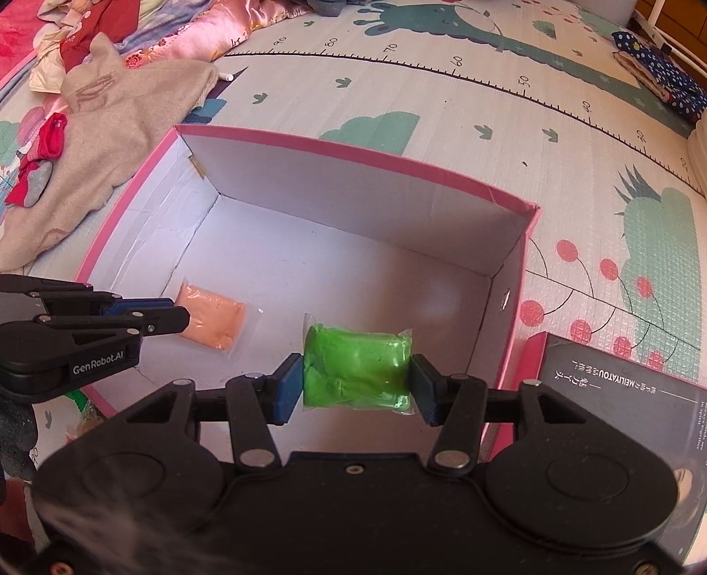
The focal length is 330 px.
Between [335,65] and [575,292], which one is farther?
[335,65]

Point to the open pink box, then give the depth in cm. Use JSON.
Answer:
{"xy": [367, 164], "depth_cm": 19.5}

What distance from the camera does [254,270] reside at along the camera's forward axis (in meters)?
0.29

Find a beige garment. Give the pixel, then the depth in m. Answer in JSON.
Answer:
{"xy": [111, 124], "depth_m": 0.330}

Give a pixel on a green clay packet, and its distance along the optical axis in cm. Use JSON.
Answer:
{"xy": [356, 367], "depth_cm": 13.6}

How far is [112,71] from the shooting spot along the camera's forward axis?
0.34 meters

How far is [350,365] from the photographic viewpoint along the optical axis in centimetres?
13.6

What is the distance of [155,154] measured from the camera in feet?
0.72

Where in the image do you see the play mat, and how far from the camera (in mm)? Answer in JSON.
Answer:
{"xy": [442, 111], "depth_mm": 342}

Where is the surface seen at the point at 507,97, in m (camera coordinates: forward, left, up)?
(0.346, -0.199, 0.244)

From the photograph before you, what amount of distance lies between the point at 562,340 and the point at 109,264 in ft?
1.17

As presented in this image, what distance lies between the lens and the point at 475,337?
244mm

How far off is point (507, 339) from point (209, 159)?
0.27 metres

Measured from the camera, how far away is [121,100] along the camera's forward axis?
1.142ft

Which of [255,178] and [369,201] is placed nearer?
[369,201]

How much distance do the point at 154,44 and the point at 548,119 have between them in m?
0.62

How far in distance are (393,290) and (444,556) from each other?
235 mm

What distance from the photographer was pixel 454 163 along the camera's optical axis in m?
0.31

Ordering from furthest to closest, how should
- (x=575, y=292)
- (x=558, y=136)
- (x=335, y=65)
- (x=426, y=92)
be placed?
(x=335, y=65) → (x=426, y=92) → (x=558, y=136) → (x=575, y=292)

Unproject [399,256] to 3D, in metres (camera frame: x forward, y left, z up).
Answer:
(0.276, -0.038, 0.024)

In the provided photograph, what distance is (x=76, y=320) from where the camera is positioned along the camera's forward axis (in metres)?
0.12
